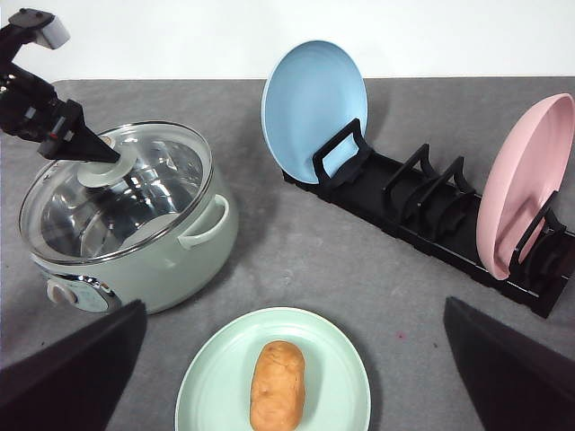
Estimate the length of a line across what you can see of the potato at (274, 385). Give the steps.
Real size ≈ 5.2 cm
Edge pixels: (251, 385), (304, 385)
Apparent size = 304 − 251 = 53 px
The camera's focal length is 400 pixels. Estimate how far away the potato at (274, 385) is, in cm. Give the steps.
Depth = focal length × real size ÷ apparent size = 400 × 5.2 ÷ 53 = 39.2 cm
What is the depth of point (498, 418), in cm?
8.9
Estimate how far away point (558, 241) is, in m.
0.487
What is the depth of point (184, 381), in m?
0.437
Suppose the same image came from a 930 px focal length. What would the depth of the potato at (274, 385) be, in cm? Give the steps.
Depth = focal length × real size ÷ apparent size = 930 × 5.2 ÷ 53 = 91.2 cm
